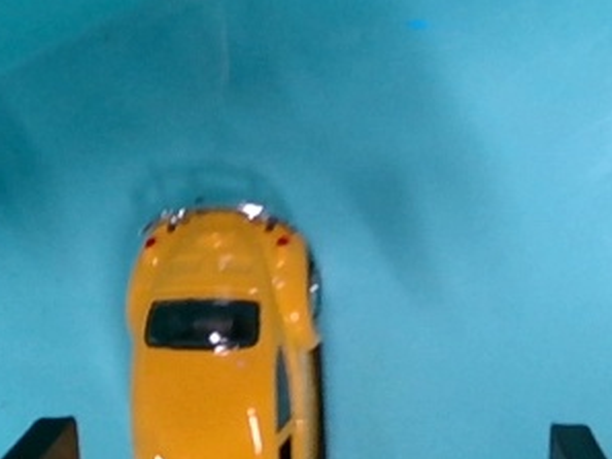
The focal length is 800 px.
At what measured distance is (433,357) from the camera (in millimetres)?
217

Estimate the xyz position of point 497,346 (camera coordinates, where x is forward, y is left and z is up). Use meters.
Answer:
(0.213, -0.051, -0.031)

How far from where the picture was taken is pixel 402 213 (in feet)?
0.678

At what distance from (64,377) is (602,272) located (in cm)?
15.1

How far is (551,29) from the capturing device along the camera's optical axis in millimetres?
188

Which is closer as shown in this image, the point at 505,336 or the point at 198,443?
the point at 198,443

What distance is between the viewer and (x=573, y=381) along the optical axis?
0.698 feet

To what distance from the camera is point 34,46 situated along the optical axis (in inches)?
7.97

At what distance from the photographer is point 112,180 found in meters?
0.216

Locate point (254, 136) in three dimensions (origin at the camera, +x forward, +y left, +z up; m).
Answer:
(0.207, 0.013, 0.024)

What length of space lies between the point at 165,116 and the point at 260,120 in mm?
25

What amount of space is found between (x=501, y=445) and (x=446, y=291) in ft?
0.155

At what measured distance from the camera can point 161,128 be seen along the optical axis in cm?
21.0

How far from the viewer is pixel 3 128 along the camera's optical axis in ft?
0.712

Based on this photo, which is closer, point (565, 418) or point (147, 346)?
point (147, 346)

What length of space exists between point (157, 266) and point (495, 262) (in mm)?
85

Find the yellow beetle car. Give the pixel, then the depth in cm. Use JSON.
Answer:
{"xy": [225, 406], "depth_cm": 18.9}

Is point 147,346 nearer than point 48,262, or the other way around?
point 147,346
